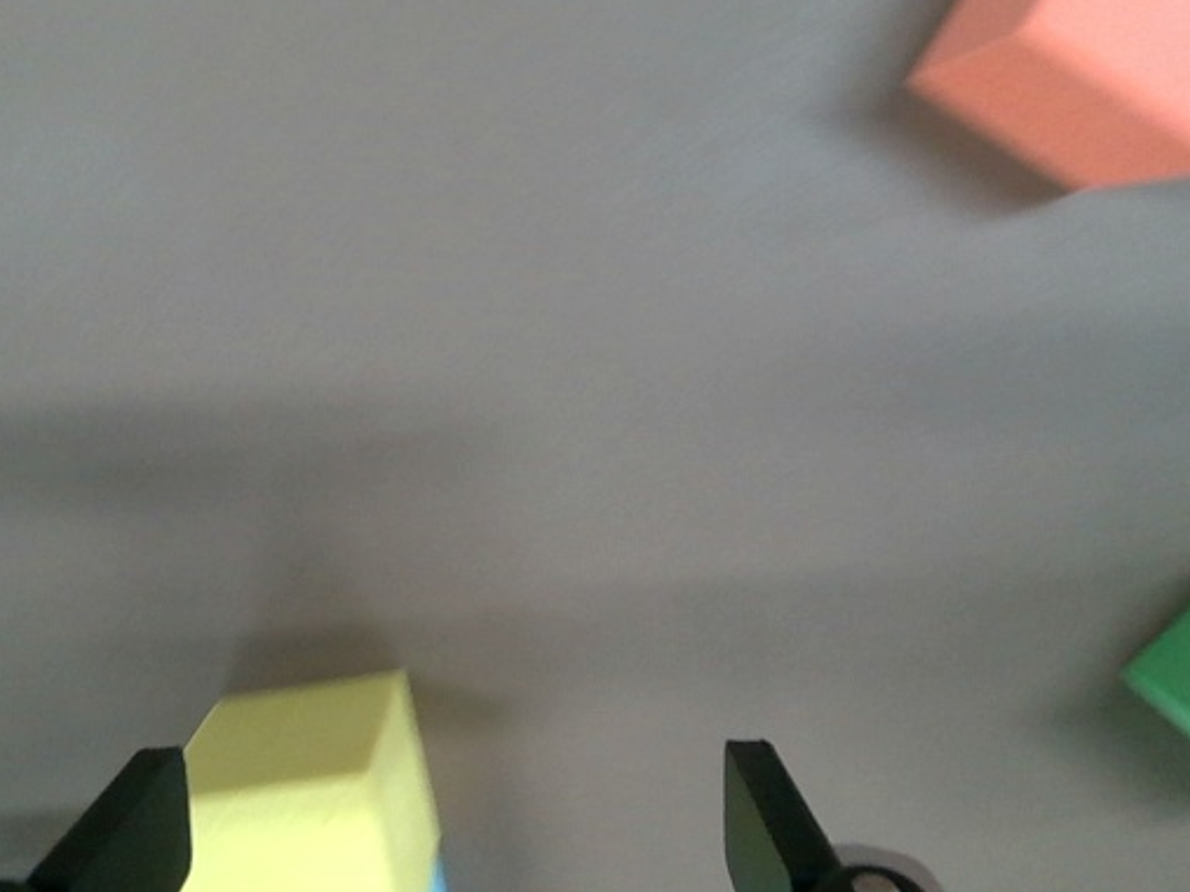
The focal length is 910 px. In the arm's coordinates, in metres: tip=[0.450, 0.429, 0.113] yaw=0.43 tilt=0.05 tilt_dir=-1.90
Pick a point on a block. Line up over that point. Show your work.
Block: at (1099, 48)
Spot straight below the gripper: (491, 564)
Error right in the picture: about 0.140 m
Error up in the picture: about 0.135 m
Picture right, in the arm's axes = (cos(yaw), sin(yaw)) = (cos(0.43), sin(0.43)) = (0.909, 0.417)
Picture up, in the arm's axes = (-sin(yaw), cos(yaw)) = (-0.417, 0.909)
Move = error right * picture right + error up * picture up = 0.140 * (0.909, 0.417) + 0.135 * (-0.417, 0.909) = (0.071, 0.181) m
Target = tip + move = (0.450, 0.429) + (0.071, 0.181) = (0.521, 0.610) m
Distance to move = sqrt(0.071^2 + 0.181^2) = 0.194 m
Lined up to begin with (within 0.02 m)? 0.194 >= 0.02, so no
